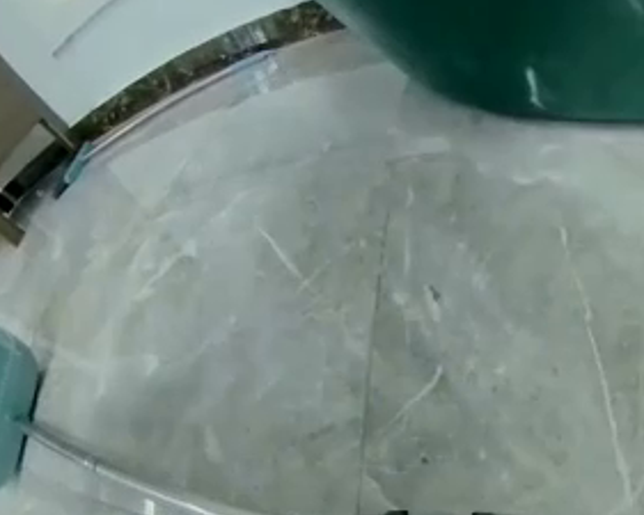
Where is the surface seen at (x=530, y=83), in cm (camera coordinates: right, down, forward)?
(20.9, -20.5, 33.2)

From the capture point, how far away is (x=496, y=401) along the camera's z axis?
20.1cm

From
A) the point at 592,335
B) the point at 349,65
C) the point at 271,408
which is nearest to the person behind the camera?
the point at 592,335

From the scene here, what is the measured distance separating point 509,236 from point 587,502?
0.227m

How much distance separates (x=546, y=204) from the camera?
288mm

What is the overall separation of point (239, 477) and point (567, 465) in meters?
0.252

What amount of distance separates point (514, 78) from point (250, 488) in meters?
0.474

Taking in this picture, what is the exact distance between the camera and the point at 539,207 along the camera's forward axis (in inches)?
11.39

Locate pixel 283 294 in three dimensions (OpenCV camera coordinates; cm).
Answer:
(-3.9, 3.5, 35.2)

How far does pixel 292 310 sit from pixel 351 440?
0.140 meters

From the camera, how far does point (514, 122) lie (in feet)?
1.260

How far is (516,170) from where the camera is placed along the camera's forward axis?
1.083 feet

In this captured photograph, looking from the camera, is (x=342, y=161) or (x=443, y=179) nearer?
(x=443, y=179)

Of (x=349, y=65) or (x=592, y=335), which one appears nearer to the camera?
(x=592, y=335)

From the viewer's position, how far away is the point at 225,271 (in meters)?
0.417

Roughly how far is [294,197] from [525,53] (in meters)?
0.302

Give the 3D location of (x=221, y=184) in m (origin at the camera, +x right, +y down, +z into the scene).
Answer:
(-0.152, -0.111, 0.557)

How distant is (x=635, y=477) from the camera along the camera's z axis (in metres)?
0.126

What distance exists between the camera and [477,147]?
1.236 feet

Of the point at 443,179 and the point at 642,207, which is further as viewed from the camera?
the point at 443,179

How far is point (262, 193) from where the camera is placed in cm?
48.6

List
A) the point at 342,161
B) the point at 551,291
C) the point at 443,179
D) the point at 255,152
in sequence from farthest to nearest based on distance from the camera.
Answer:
1. the point at 255,152
2. the point at 342,161
3. the point at 443,179
4. the point at 551,291
